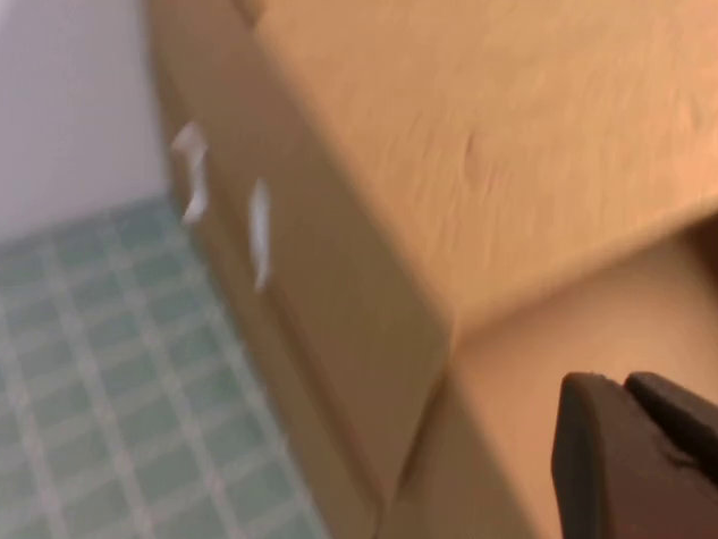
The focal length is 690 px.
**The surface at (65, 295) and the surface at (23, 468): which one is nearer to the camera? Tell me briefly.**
The surface at (23, 468), by the look of it.

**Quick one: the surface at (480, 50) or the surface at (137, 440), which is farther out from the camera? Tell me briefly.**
Probably the surface at (137, 440).

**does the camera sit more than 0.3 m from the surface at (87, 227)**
yes

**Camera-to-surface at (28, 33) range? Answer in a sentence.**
It's 0.406 m away.

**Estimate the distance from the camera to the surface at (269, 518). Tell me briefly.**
Roughly 0.422 m.

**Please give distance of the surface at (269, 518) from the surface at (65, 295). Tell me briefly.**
0.229 m

